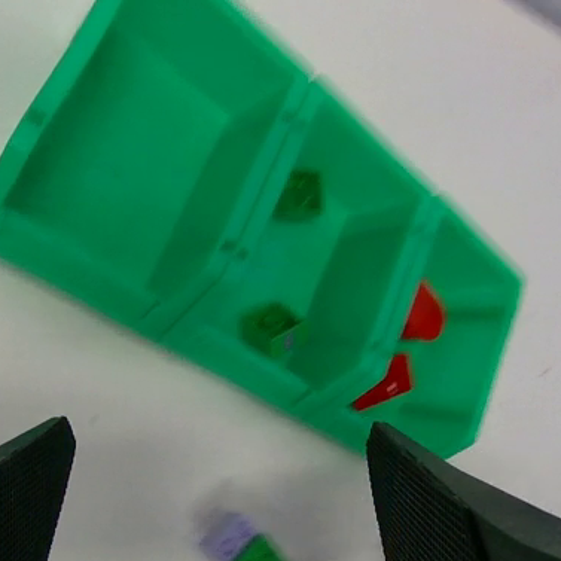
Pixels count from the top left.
Q1. fingertips to the smooth lavender brick under 0.43 metres? Yes or no?
A1. yes

